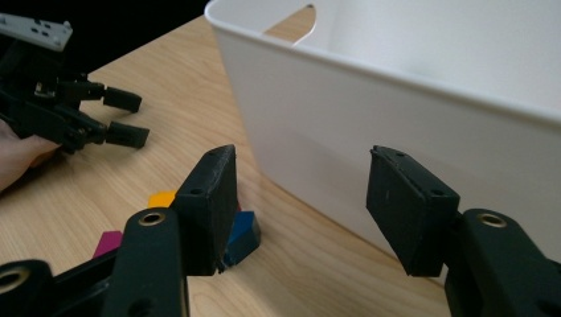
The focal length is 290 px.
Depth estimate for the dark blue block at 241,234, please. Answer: Close to 7.8 in.
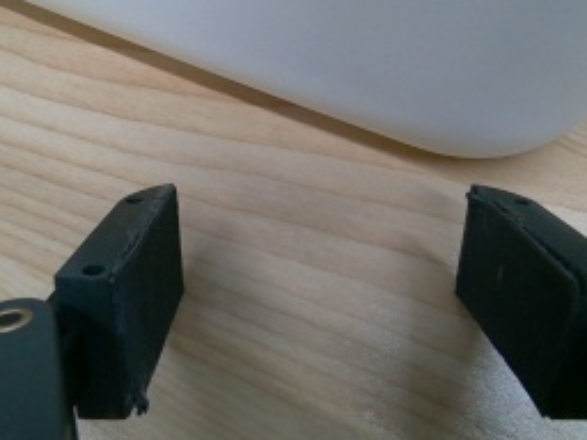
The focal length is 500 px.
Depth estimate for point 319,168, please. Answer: Close to 4.7 in.
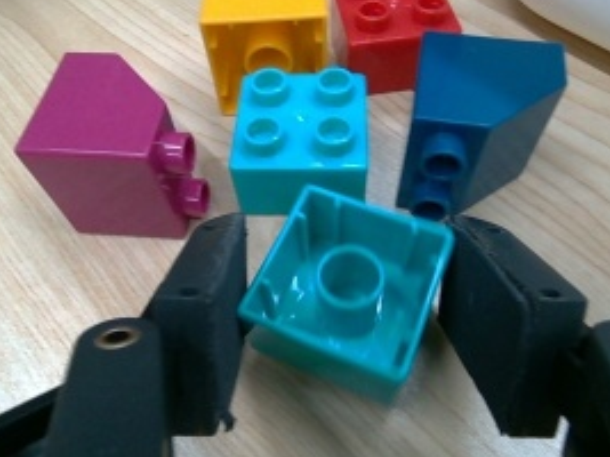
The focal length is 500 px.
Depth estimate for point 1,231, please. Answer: Close to 5.1 in.
